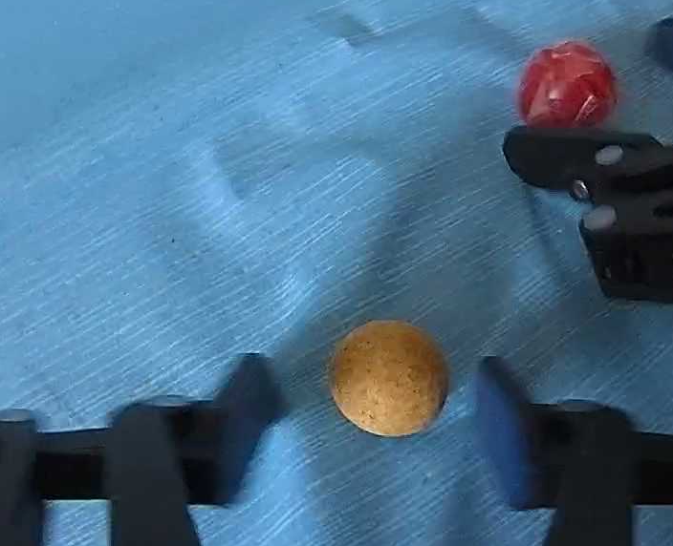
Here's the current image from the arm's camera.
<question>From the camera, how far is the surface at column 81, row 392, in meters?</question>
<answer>0.166 metres</answer>
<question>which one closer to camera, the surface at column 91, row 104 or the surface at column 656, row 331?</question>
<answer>the surface at column 656, row 331</answer>
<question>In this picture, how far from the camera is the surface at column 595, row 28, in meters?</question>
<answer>0.222 metres</answer>
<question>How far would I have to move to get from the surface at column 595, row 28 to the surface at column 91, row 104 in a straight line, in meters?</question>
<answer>0.170 metres</answer>
